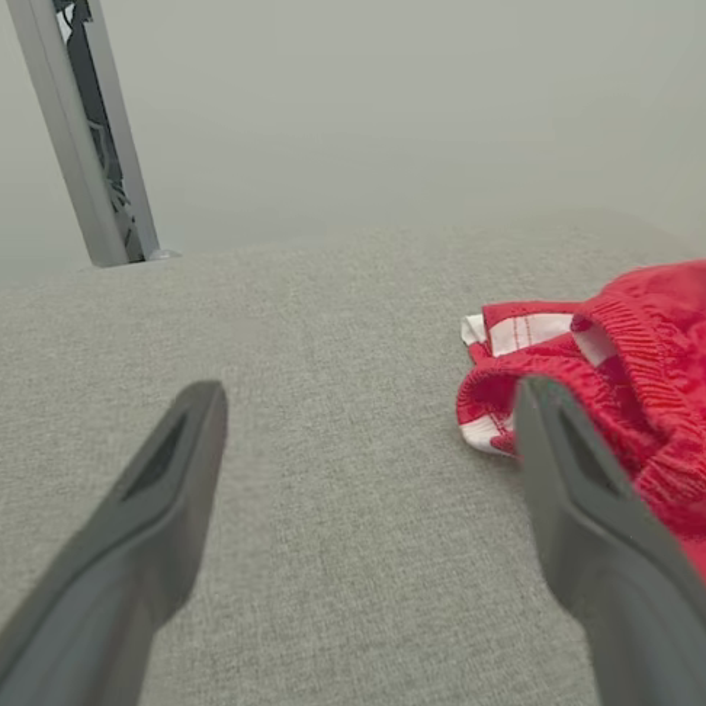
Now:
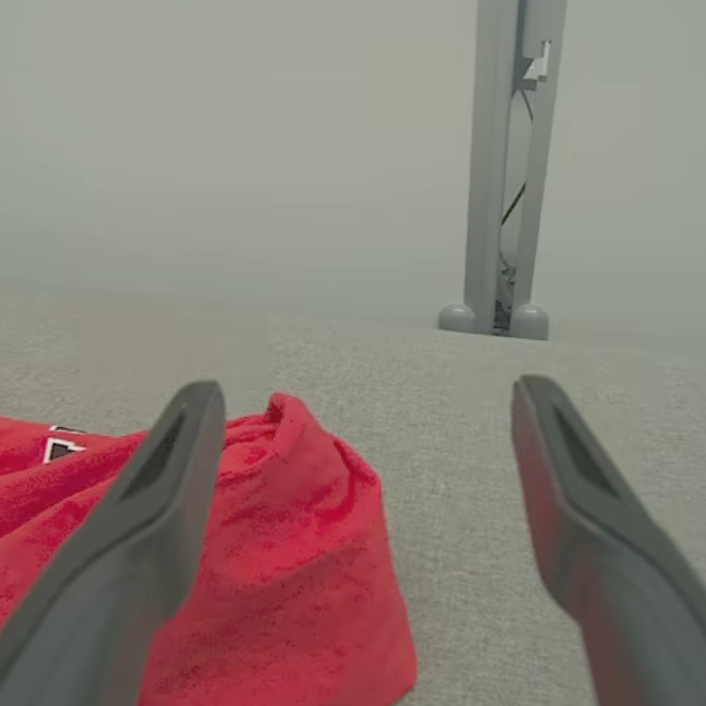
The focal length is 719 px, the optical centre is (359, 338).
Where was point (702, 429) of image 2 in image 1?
[241, 294]
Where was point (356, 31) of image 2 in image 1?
out of view
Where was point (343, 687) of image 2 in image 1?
out of view
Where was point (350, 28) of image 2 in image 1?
out of view
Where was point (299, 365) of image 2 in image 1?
out of view
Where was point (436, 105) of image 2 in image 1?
out of view
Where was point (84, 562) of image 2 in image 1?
on the gripper
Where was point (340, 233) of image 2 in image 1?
out of view
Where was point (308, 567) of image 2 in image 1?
out of view
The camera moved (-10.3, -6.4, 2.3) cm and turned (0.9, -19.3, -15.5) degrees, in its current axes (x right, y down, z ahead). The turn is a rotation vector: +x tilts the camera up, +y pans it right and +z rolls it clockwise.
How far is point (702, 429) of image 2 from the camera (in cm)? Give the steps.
Match in image 1: (241, 294)
Lens distortion: small
Corrected for the turn = (241, 294) rotated by (-0.9, 19.3, 15.5) degrees = (497, 308)
Shift in x = 497 − 702 = -205 px
Pixels from centre = 497 − 359 = 138 px
Depth = (focal length × move right − pixels from centre × move ahead) / shift = (719 × (-10.3) − 138 × 2.3) / (-205) = (-7405.7 − 317.4) / (-205) = -7723.1 / (-205) = 37.7 cm
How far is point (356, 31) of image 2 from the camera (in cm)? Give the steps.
Match in image 1: out of view, so can't triangulate
Depth ≈ 65.8 cm
